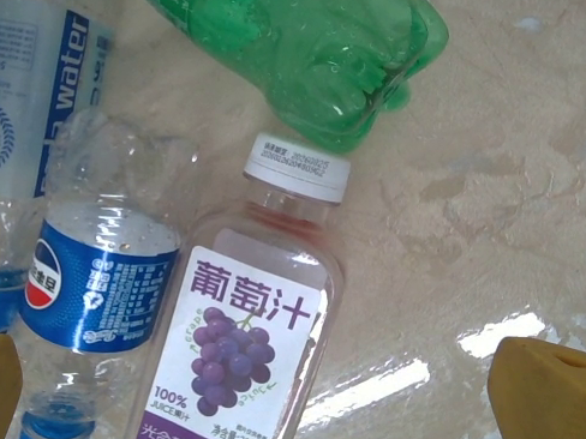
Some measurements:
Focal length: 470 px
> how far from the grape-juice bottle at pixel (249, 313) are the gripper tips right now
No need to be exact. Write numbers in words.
nine centimetres
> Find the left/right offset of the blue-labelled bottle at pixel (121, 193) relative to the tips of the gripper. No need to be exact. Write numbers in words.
left: five centimetres
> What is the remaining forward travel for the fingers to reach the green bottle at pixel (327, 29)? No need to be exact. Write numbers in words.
eight centimetres
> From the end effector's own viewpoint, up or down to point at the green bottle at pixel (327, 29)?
up
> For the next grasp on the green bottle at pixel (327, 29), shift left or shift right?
right
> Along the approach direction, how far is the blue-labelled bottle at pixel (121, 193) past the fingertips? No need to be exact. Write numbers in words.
eight centimetres
